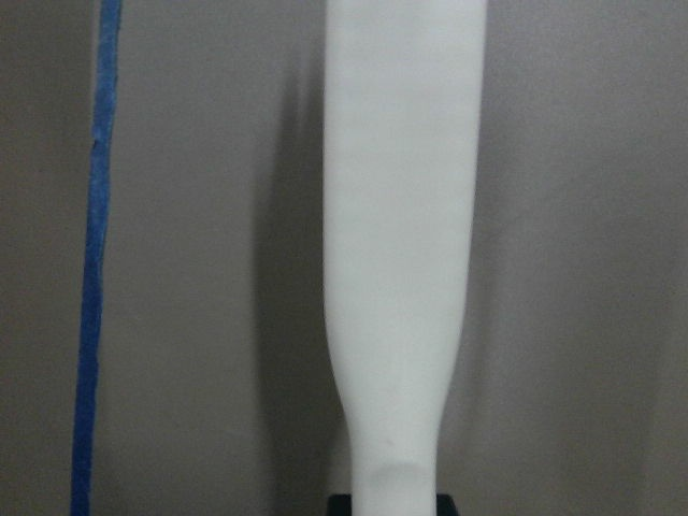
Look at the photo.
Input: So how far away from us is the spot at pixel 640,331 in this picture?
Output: roughly 9.1 inches
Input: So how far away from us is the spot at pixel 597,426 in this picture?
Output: roughly 9.2 inches
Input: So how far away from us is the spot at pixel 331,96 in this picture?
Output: roughly 4.6 inches
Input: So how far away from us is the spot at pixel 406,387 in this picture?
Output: roughly 4.6 inches
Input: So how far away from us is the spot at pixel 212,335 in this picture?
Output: roughly 9.2 inches
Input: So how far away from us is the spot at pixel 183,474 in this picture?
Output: roughly 9.4 inches
